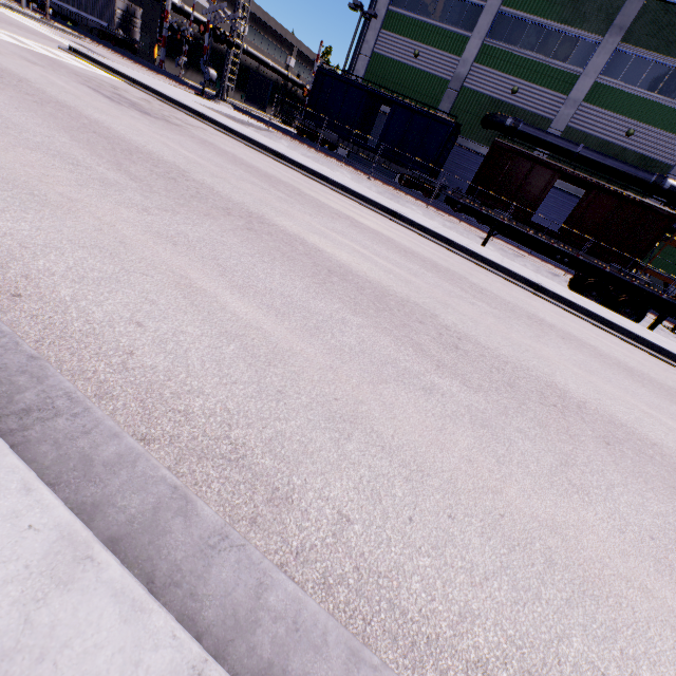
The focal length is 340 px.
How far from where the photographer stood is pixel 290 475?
1.76 metres

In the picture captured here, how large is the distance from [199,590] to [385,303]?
12.1ft

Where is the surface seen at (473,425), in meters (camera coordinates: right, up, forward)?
(1.14, -0.73, 2.84)

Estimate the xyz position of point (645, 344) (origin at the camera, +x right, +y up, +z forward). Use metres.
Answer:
(8.56, -0.19, 9.40)

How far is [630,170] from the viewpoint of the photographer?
70.8ft

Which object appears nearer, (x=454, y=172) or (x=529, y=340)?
(x=529, y=340)

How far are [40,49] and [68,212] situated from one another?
1588cm

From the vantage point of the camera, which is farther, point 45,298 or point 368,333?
point 368,333

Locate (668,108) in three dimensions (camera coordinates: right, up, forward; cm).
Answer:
(2068, 1439, 2117)

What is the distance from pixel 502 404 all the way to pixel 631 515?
122cm

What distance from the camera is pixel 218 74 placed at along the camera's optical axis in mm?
43438

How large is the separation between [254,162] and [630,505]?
35.9 ft

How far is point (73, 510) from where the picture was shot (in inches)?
47.8

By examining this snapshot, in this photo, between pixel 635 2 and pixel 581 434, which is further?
pixel 635 2

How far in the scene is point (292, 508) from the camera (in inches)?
63.6

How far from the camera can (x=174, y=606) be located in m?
1.10

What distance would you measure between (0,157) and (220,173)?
3905mm

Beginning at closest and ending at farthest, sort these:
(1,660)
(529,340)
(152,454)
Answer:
1. (1,660)
2. (152,454)
3. (529,340)

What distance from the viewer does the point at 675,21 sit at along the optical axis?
65.7ft

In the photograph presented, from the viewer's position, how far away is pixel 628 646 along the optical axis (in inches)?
67.0

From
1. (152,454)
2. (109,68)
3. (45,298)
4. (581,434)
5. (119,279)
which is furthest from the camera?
(109,68)

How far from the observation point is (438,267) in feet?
25.4

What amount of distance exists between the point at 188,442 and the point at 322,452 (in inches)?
28.7
